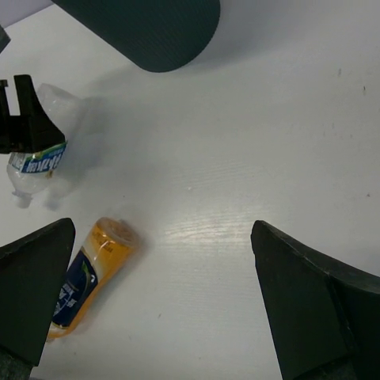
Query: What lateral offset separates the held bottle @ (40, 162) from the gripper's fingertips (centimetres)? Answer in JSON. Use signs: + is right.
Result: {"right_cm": -19.7}
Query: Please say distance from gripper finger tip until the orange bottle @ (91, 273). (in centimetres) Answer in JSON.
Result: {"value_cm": 29.7}
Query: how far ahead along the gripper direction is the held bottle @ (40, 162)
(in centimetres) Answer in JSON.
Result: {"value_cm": 24.9}
